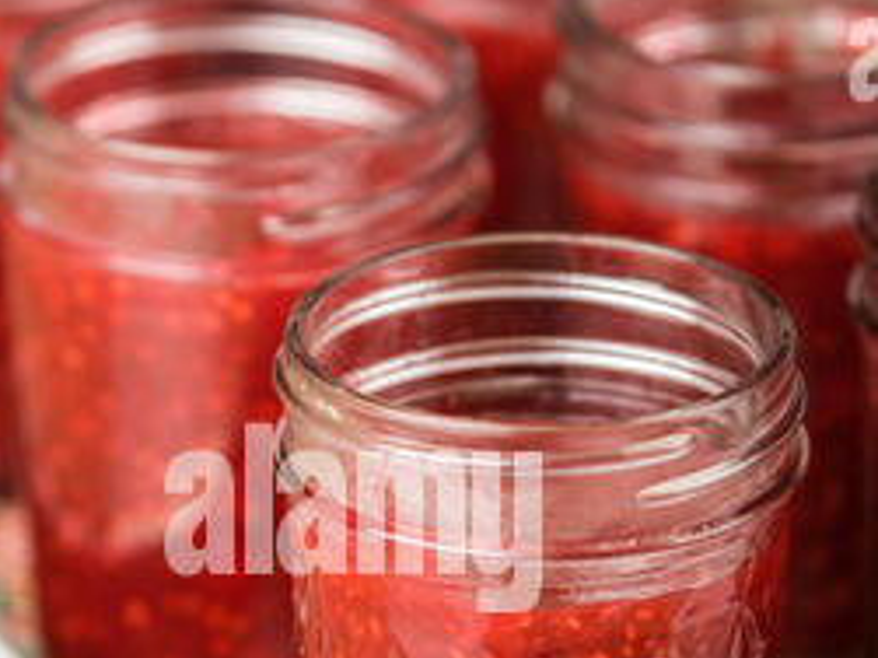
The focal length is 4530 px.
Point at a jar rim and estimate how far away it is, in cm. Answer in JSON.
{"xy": [547, 264], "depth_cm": 63.7}
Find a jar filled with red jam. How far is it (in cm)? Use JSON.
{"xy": [540, 624], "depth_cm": 58.7}
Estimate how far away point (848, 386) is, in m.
0.686
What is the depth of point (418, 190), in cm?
67.9
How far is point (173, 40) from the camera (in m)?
0.731
